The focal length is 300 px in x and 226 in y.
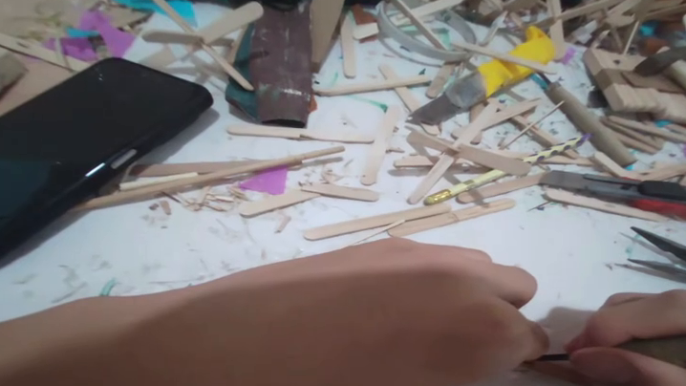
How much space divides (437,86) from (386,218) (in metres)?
0.159

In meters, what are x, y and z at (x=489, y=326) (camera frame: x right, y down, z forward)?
(0.034, 0.040, 0.060)

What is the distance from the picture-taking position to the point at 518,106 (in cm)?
25.3

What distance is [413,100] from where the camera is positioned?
0.816ft

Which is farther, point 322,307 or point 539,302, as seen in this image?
point 539,302

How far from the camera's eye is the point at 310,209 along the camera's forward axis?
0.580 feet

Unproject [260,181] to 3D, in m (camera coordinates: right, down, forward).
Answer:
(-0.048, -0.007, 0.187)

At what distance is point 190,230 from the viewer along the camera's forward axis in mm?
162

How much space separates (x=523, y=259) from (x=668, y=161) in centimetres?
20.0

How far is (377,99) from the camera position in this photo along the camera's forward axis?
0.805 ft

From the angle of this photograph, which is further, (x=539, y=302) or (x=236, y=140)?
(x=236, y=140)

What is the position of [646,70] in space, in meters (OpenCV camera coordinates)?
(0.259, -0.133, 0.282)

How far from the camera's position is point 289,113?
21.4 centimetres

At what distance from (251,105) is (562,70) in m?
0.275

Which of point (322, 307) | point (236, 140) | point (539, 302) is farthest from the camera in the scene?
point (236, 140)

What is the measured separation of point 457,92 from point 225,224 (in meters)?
0.204

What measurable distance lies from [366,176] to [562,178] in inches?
5.49

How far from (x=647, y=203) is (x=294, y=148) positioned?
0.243 m

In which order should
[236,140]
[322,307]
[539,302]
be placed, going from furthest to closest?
[236,140]
[539,302]
[322,307]

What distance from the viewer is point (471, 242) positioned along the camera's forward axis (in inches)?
6.61

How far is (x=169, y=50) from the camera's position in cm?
22.9

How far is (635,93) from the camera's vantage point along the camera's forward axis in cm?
26.5
